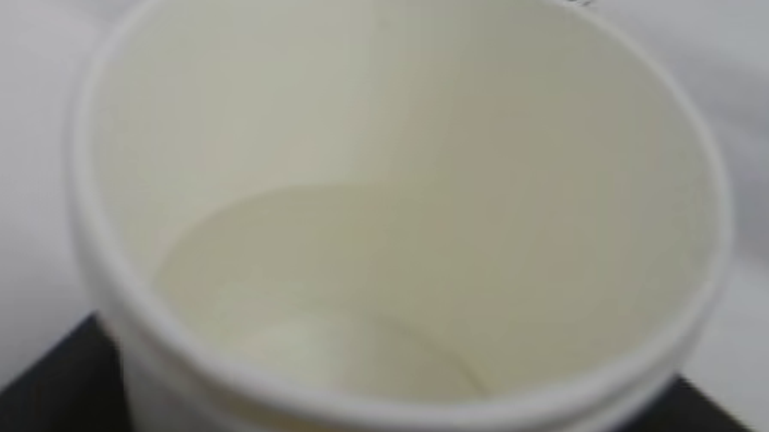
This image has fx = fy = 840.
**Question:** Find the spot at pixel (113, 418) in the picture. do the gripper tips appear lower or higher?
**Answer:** higher

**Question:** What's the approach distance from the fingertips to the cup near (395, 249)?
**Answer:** 0.020 meters

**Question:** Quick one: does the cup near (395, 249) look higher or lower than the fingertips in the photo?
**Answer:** higher

